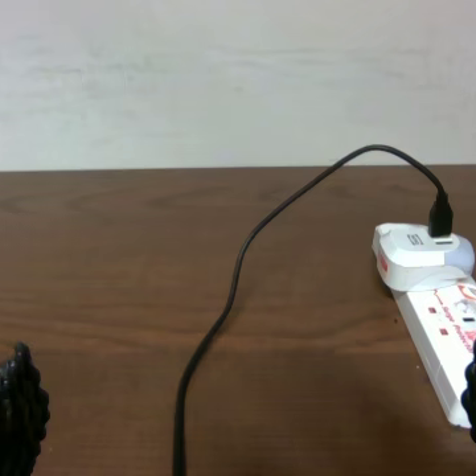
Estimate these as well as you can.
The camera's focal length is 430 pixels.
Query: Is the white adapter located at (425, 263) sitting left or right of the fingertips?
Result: right
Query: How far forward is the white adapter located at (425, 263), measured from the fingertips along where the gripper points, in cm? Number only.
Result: 21.3
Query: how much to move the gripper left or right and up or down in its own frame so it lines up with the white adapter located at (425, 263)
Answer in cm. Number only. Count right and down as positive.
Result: (13.3, 8.1)
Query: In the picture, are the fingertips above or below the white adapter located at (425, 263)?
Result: below
